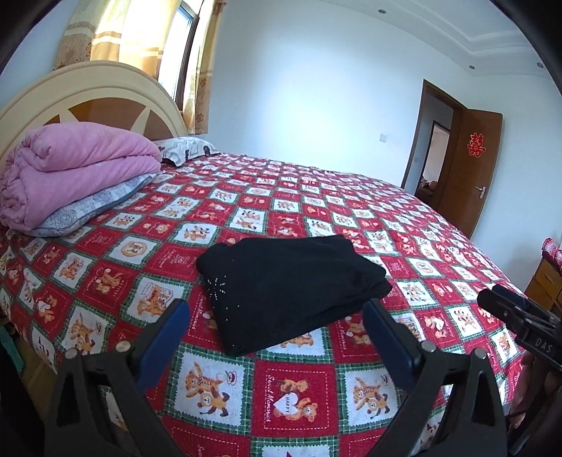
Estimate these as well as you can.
The red patterned bedspread at (316, 218): less than 30 centimeters from camera?
Answer: No
what depth is the patterned pillow at (186, 148) at
Reply in plain English.
Answer: Roughly 99.6 centimeters.
Quick one: depth of the grey pillow at (91, 211)? Reply in plain English.
Answer: Somewhere near 35.9 centimeters.
Tell me how far into the scene the black pants at (288, 288) sits, measured from the camera. Reply in plain English.
Answer: Roughly 27.2 centimeters from the viewpoint.
distance from camera to the point at (257, 271)? Reply in plain English.
Answer: 28.5 centimeters or so.
closest to cam between the point at (169, 278) and the point at (345, 105)? Reply in plain English.
Answer: That's the point at (169, 278).
What depth would a depth sensor at the camera report for the point at (300, 205)? Reply in plain English.
Answer: It's roughly 67.6 centimeters from the lens.
What's farther from the viewpoint: the point at (366, 81) or the point at (172, 112)? Reply in plain English.
Answer: The point at (366, 81) is the farther one.
